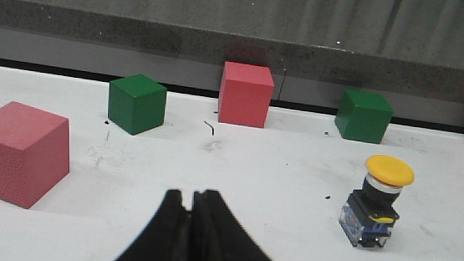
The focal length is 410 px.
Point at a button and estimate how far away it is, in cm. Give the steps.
Position in the image: (376, 199)
Endpoints: (354, 246), (396, 158)
Apparent size = √((396 - 354)² + (246 - 158)²) = 98 px
Real size ≈ 8.3 cm
Distance = focal length × real size / apparent size = 410 × 8.3 / 98 = 34.7 cm
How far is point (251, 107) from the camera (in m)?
0.504
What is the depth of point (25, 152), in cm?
31.4
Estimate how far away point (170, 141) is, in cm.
46.1
